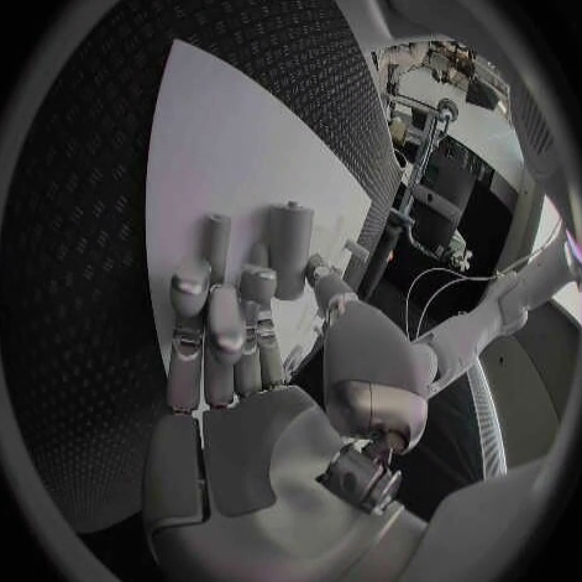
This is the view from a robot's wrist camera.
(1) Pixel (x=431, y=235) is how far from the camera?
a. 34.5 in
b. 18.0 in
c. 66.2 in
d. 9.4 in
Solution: a
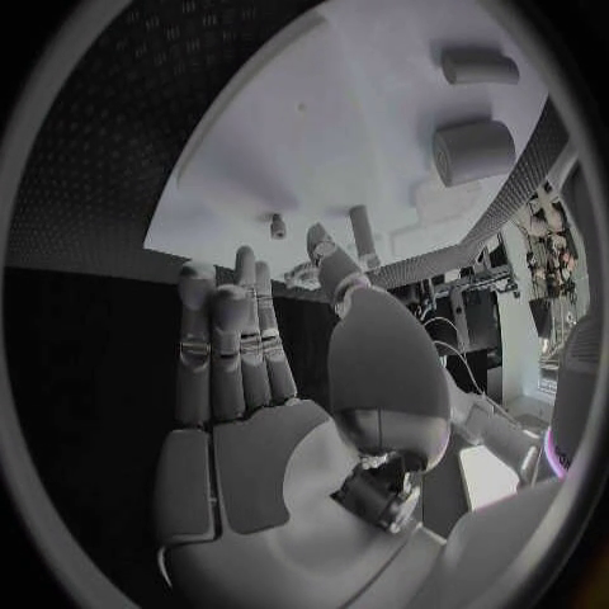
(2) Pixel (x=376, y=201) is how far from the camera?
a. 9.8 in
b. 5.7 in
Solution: b
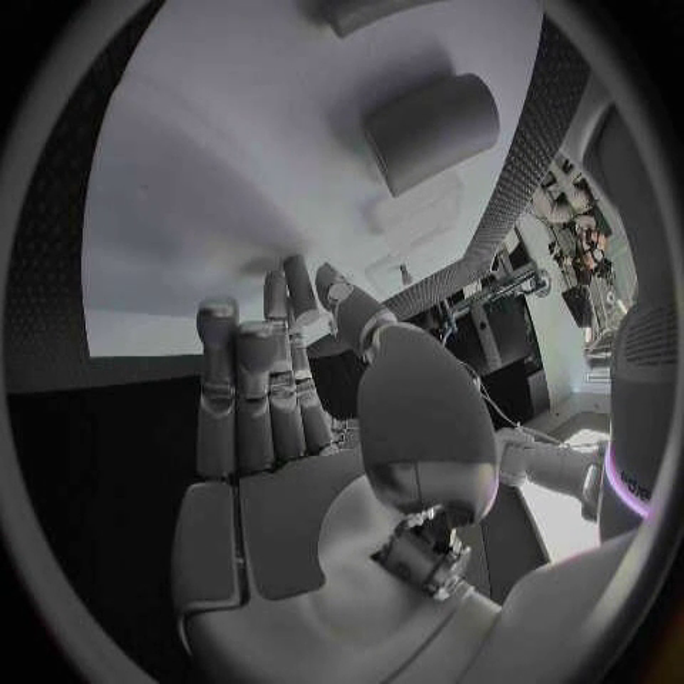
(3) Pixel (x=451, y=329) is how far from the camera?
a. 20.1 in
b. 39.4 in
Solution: b
